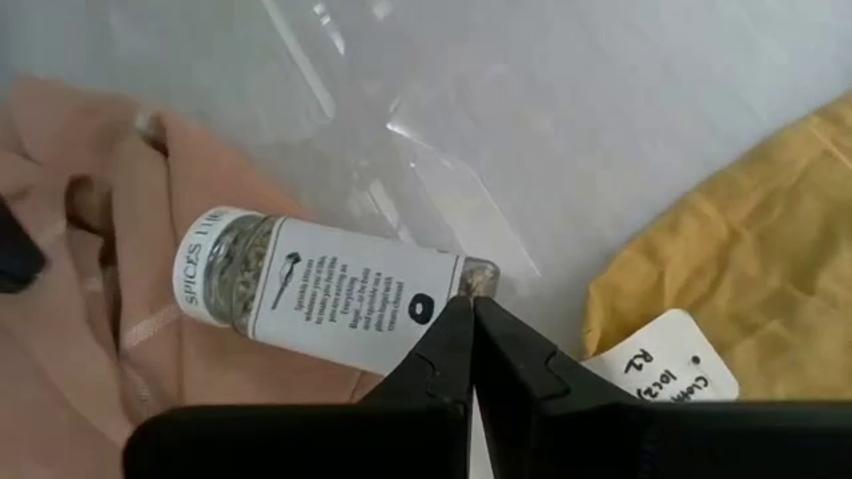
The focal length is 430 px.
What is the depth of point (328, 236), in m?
0.140
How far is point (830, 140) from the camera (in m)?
0.145
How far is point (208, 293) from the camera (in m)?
0.142
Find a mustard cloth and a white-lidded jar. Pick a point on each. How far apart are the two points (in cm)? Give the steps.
Mustard cloth: at (740, 260), depth: about 14.6 cm
White-lidded jar: at (336, 293), depth: about 13.4 cm
Gap across the image: about 13.6 cm
Depth gap = 14.6 - 13.4 = 1.2 cm
Distance = sqrt(gap across the image^2 + depth gap^2) = sqrt(13.6^2 + 1.2^2) = 13.7 cm
